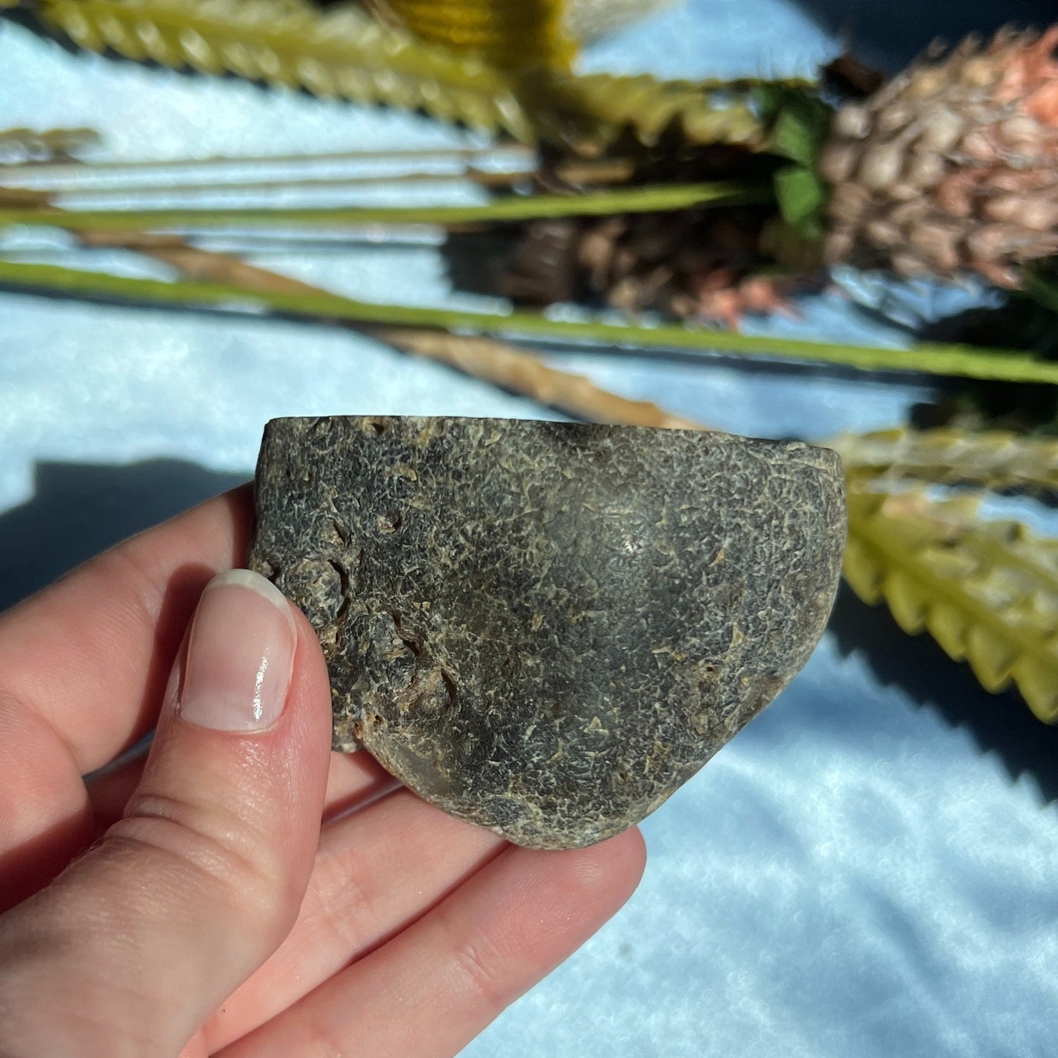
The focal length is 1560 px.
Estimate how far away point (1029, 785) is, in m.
0.22
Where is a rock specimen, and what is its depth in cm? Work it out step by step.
Location: (546, 603)
Opposite edges: (250, 561), (825, 620)
Size in pixels = sqrt((825 - 250)^2 + (620 - 561)^2) = 578 px
True size ≈ 6.0 cm
Distance = focal length * true size / size in pixels = 1560 * 6.0 / 578 = 16.2 cm
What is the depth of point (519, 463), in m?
0.16
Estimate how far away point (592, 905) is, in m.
0.19
